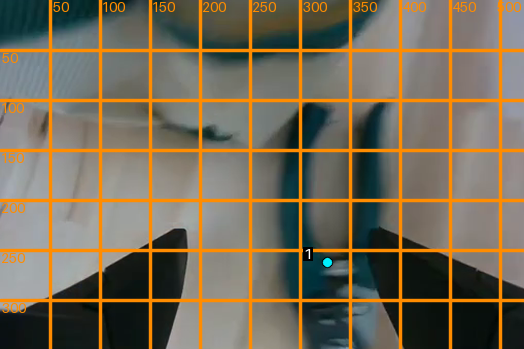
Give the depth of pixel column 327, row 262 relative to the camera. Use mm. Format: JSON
{"answer_mm": 168}

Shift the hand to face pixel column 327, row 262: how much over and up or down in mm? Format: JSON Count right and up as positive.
{"right_mm": 30, "up_mm": -37}

